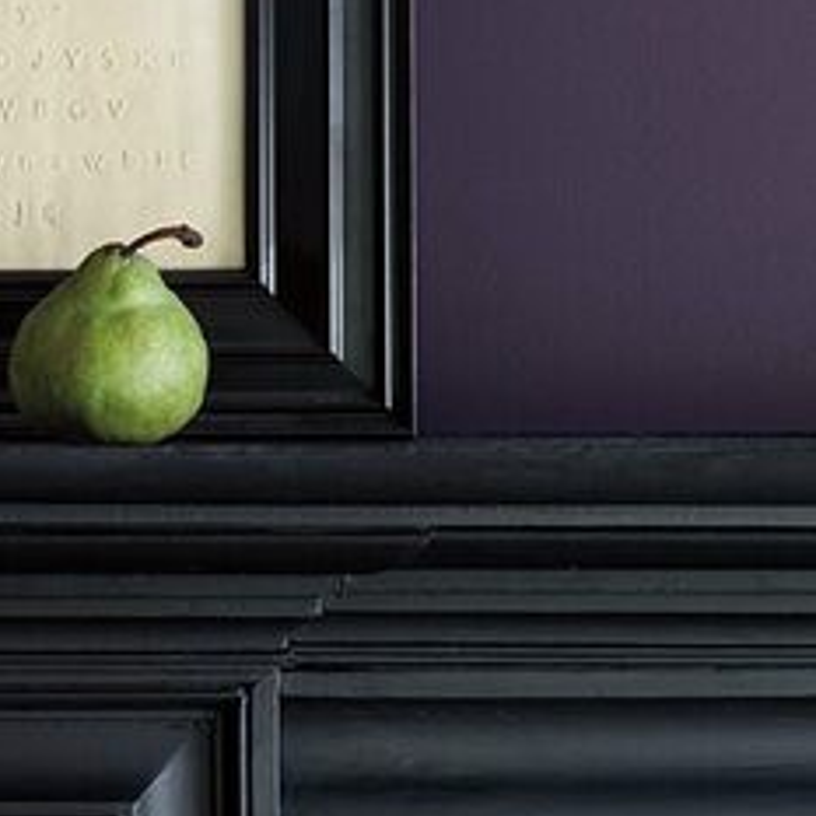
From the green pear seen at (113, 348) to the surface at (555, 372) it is 0.25 metres.
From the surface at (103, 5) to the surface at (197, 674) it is 0.31 metres.
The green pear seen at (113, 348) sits 1.27 metres from the camera.
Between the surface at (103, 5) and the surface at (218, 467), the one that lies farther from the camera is the surface at (103, 5).
